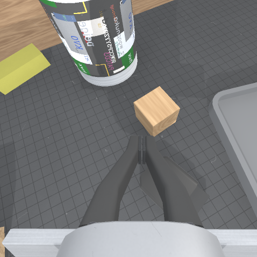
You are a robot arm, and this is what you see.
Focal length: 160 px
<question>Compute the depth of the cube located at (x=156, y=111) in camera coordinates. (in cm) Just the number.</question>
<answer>13.1</answer>
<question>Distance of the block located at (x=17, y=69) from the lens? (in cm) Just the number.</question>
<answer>18.3</answer>
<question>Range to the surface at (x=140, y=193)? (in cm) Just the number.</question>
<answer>13.5</answer>
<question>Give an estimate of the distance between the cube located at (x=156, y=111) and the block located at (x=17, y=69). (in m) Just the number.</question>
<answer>0.156</answer>
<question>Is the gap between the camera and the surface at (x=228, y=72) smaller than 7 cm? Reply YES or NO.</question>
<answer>NO</answer>
